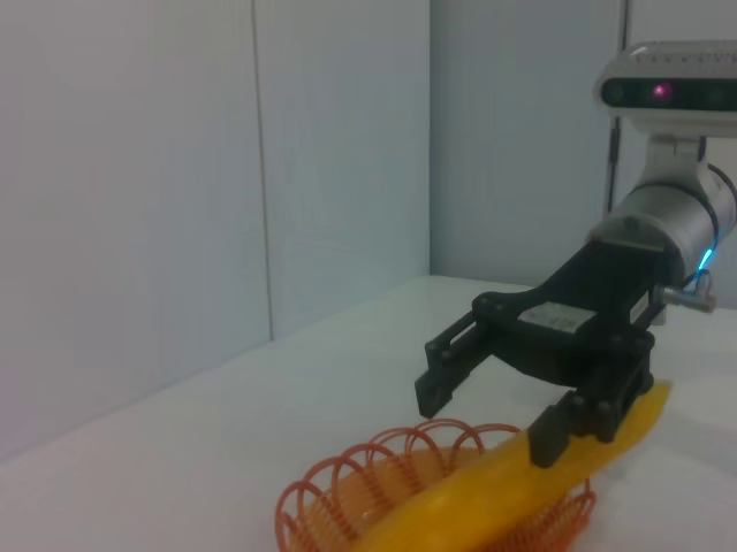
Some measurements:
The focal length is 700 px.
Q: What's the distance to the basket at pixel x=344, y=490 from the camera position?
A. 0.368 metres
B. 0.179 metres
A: A.
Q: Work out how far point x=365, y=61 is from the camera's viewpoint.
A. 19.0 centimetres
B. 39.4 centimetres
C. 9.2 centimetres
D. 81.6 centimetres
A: D.
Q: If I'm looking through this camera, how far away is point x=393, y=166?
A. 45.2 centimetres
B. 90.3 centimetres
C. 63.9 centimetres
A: B.
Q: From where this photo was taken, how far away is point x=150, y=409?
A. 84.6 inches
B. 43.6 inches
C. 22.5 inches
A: C.
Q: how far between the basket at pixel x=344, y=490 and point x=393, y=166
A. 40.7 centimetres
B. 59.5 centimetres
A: B.
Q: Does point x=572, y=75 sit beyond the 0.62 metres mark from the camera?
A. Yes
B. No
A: A.
